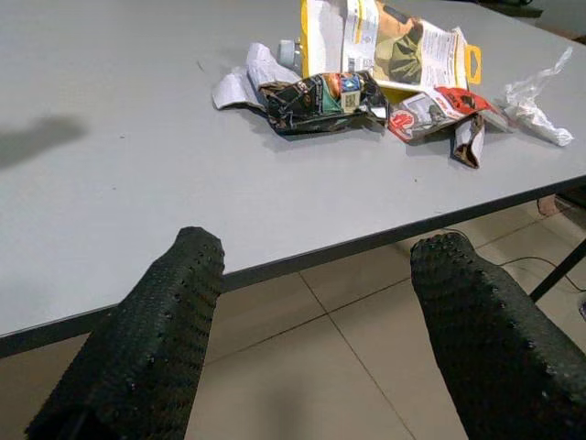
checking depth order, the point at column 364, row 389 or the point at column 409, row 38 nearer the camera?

I'd say the point at column 409, row 38.

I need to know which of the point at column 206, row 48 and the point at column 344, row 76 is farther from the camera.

Looks like the point at column 206, row 48.

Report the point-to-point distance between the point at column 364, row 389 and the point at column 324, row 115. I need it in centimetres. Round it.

Best guess: 75 cm.

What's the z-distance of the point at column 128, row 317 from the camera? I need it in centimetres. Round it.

It's about 6 cm away.

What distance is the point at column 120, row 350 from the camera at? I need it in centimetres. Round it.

Roughly 6 cm from the viewpoint.

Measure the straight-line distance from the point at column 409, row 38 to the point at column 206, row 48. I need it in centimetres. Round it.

They're about 22 cm apart.

